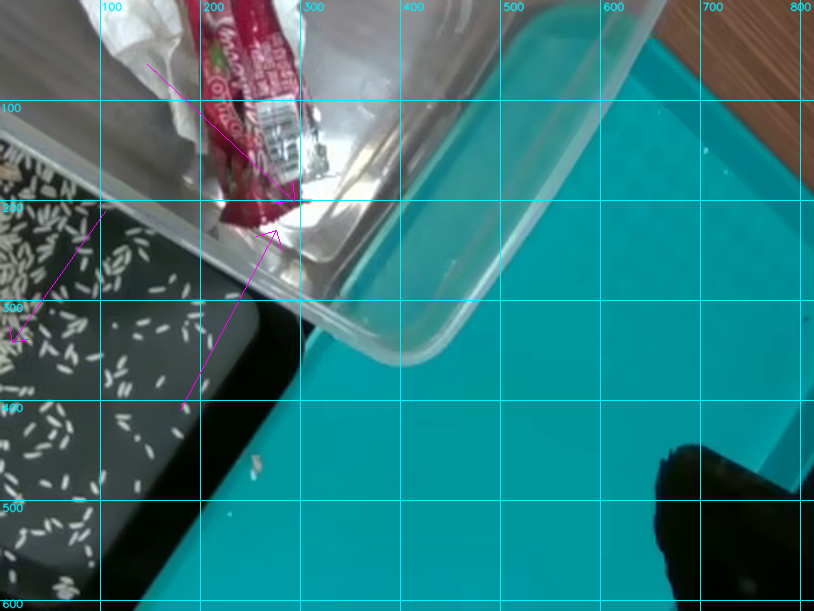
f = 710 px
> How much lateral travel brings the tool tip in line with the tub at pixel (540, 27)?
9.6 centimeters right
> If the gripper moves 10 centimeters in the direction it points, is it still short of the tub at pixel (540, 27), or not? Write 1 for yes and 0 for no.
1
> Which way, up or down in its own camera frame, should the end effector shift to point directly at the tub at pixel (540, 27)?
up
